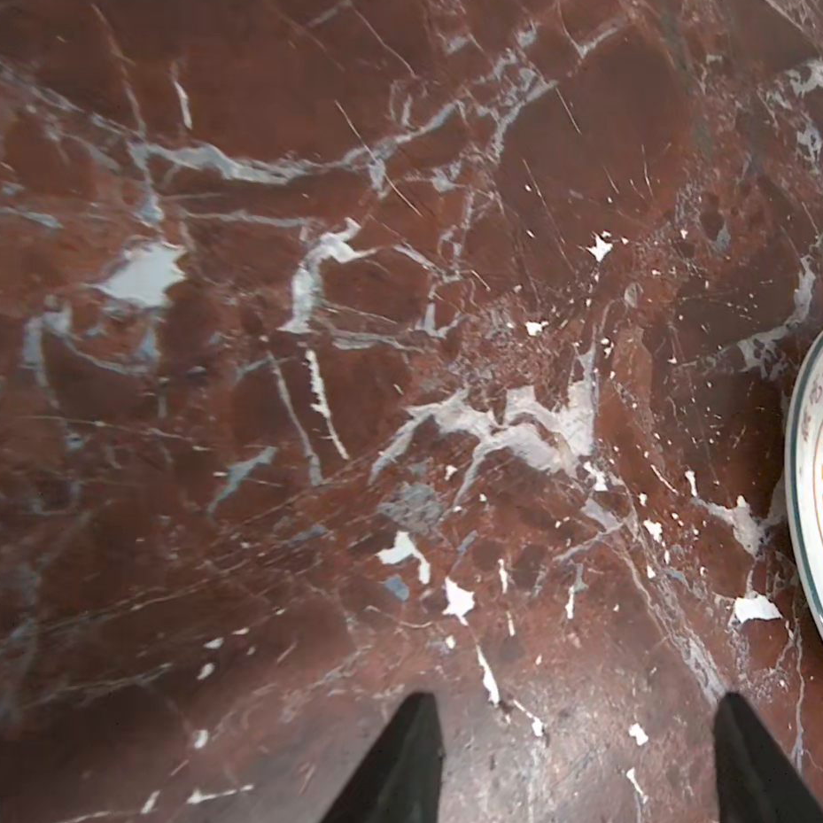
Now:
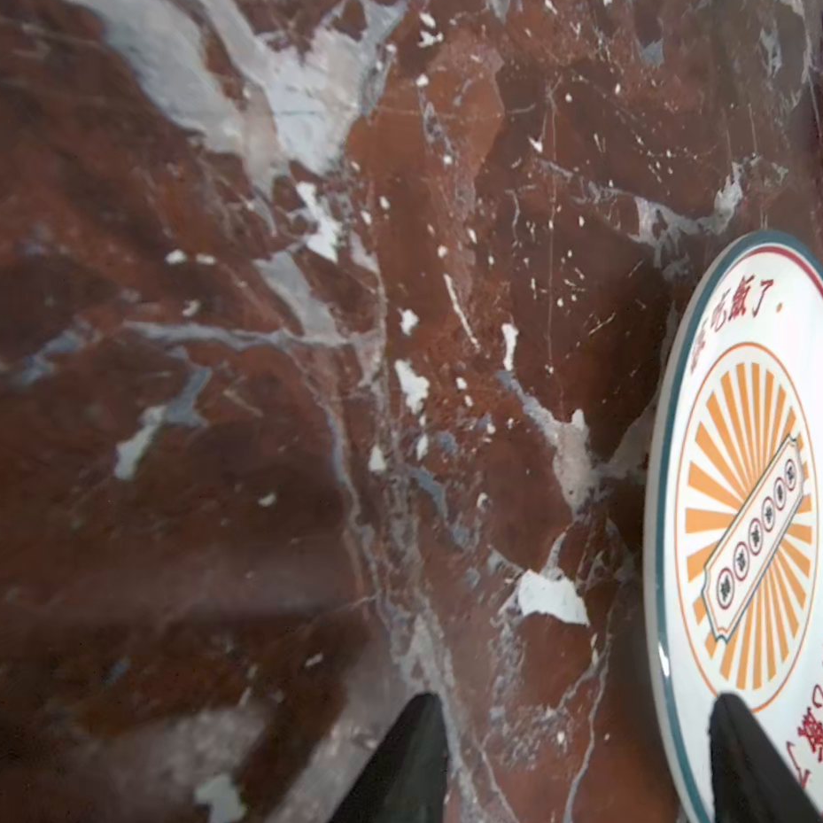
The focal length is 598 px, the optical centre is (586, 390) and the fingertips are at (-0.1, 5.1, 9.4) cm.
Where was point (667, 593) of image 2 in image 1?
[821, 590]
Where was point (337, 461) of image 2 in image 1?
[635, 580]
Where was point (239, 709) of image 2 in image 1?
[633, 696]
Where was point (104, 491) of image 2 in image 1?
[567, 625]
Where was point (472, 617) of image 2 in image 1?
[715, 632]
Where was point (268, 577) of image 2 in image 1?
[627, 640]
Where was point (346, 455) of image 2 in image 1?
[638, 576]
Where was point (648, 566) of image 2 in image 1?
[803, 579]
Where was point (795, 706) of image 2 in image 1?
out of view
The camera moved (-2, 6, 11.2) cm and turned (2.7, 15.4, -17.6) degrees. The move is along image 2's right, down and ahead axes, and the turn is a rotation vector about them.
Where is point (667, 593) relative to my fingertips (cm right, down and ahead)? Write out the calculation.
Same point in image 1: (821, 590)
Lens distortion: small
Corrected for the turn = (821, 590) rotated by (-2.7, -15.4, 17.6) degrees = (583, 646)
Parallax in x = 583 - 667 = -84 px
Pixels from centre = 583 - 586 = -3 px
Depth = (focal length · move right - pixels from centre · move ahead) / parallax = (598 · (-2) - (-3) · 11.2) / (-84) = (-1196 - (-33.6)) / (-84) = -1162.4 / (-84) = 13.8 cm
Right of the camera ≈ 1.9 cm
Down from the camera ≈ 4.4 cm
From the fingertips = (right, down, depth) - fingertips = (1.9, 4.4, 13.8) - (-0.1, 5.1, 9.4) = (2.0, -0.7, 4.4) cm
Is that point where the fingertips would close? no
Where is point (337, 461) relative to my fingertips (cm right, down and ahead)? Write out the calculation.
Same point in image 1: (635, 580)
Lens distortion: small, but non-square pixels can throw off triangulation
Depth ≈ 10.6 cm
Right of the camera = (x - centre x) · depth / focal length = (337 - 586) · 10.6 / 598 = -4.4 cm
Down from the camera = (y - centre y) · depth / focal length = (461 - 390) · 10.6 / 598 = 1.3 cm
From the fingertips = (right, down, depth) - fingertips = (-4.4, 1.3, 10.6) - (-0.1, 5.1, 9.4) = (-4.3, -3.8, 1.2) cm
Is that point where the fingertips would close? no
